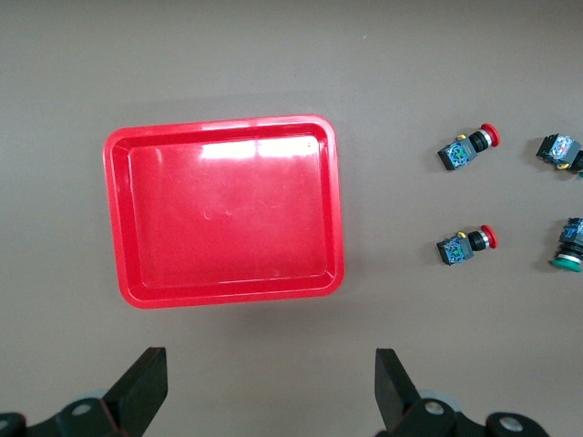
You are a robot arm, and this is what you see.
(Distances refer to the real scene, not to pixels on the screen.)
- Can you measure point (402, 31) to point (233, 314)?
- about 49.8 cm
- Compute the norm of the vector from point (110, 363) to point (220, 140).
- about 39.6 cm
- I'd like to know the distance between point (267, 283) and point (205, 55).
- about 35.1 cm
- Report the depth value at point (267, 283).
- about 54.3 cm
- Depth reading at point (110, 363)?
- about 56.1 cm
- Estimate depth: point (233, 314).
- about 55.5 cm
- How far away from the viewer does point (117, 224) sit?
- about 51.0 cm
